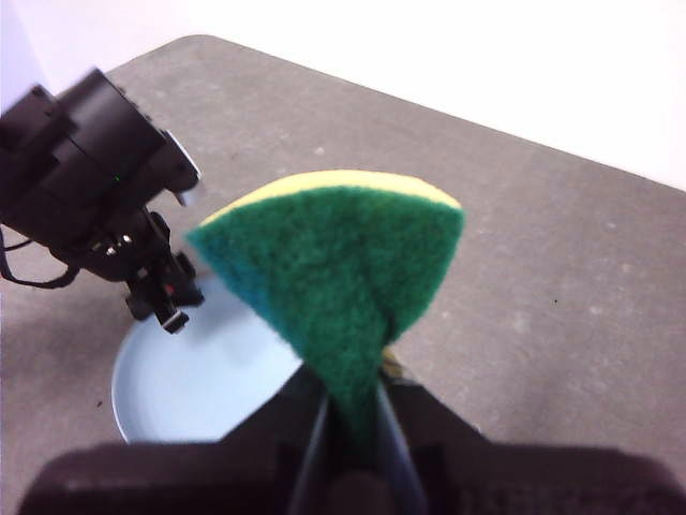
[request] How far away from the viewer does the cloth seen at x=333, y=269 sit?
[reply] I'd estimate 93 millimetres.
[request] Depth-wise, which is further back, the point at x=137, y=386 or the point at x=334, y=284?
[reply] The point at x=137, y=386 is deeper.
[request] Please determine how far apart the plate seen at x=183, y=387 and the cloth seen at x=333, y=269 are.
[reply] Around 395 millimetres.
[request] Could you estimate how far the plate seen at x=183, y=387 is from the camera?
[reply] Maybe 440 millimetres.
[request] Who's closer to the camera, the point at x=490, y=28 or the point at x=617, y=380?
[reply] The point at x=617, y=380 is the nearer one.
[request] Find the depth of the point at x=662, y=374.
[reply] Roughly 468 millimetres from the viewpoint.
